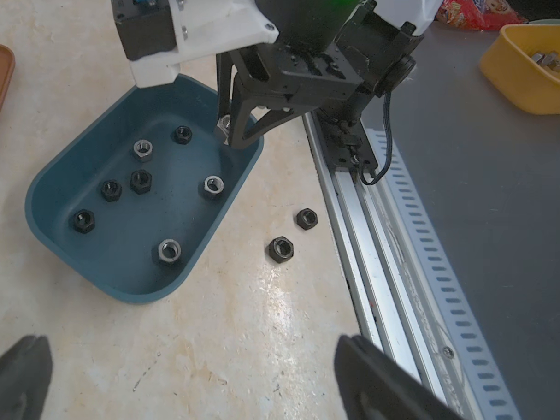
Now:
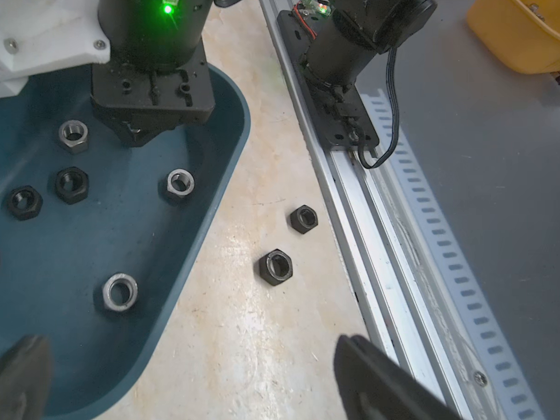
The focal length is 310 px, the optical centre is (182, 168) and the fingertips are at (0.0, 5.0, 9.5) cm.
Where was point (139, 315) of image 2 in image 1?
[178, 265]
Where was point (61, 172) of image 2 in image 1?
[134, 172]
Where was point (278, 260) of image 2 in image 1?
[283, 244]
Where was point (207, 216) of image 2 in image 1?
[224, 206]
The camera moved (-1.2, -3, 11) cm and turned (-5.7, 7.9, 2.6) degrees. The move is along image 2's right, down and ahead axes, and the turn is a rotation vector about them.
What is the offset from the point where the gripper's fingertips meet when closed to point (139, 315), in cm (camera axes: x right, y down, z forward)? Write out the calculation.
Same point in image 1: (178, 265)
Lens distortion: small
With the camera's turn undone = (178, 265) rotated by (5.7, -7.9, -2.6) degrees = (139, 234)
Parallax in y = 234 − 315 = -81 px
Pixels from centre = 234 − 168 = 66 px
Depth = (focal length × move down − pixels from centre × move ahead) ÷ parallax = (310 × (-3) − 66 × 11) ÷ (-81) = (-930 − 726) ÷ (-81) = -1656 ÷ (-81) = 20.4 cm
Right of the camera ≈ -2.9 cm
Down from the camera ≈ 9.1 cm
Offset = (right, down, depth) − fingertips = (-2.9, 9.1, 20.4) − (0.0, 5.0, 9.5) = (-2.9, 4.1, 10.9) cm
Between the fingers? no
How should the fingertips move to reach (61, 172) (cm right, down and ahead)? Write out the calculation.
Same point in image 1: (134, 172)
Lens distortion: small
With the camera's turn undone = (134, 172) rotated by (5.7, -7.9, -2.6) degrees = (88, 144)
Parallax in y = 144 − 172 = -28 px
Pixels from centre = 144 − 168 = -24 px
Depth = (focal length × move down − pixels from centre × move ahead) ÷ parallax = (310 × (-3) − (-24) × 11) ÷ (-28) = (-930 − (-264)) ÷ (-28) = -666 ÷ (-28) = 23.8 cm
Right of the camera = (x − centre x) × depth ÷ focal length = (61 − 182) × 23.8 ÷ 310 = -9.3 cm
Down from the camera = (y − centre y) × depth ÷ focal length = (172 − 168) × 23.8 ÷ 310 = 0.3 cm
Offset = (right, down, depth) − fingertips = (-9.3, 0.3, 23.8) − (0.0, 5.0, 9.5) = (-9.3, -4.7, 14.3) cm
Between the fingers? no
